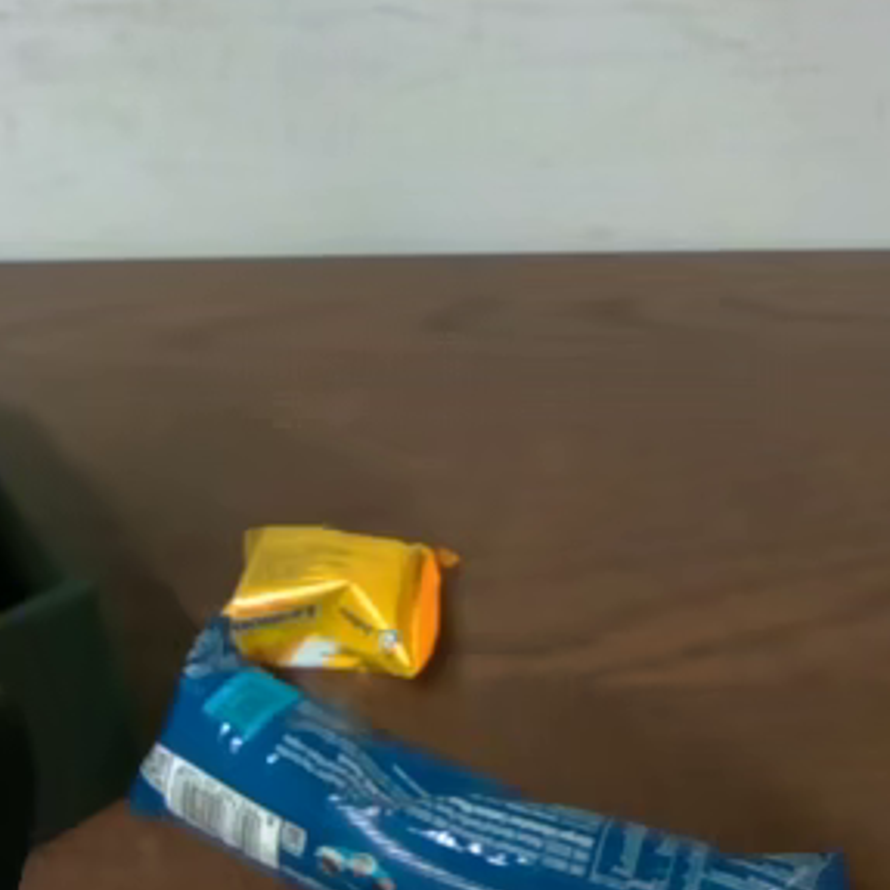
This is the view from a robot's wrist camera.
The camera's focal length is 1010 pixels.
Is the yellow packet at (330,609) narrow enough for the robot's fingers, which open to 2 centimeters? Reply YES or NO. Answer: NO
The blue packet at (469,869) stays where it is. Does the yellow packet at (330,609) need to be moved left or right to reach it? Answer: right
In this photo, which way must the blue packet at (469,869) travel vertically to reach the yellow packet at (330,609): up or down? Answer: up
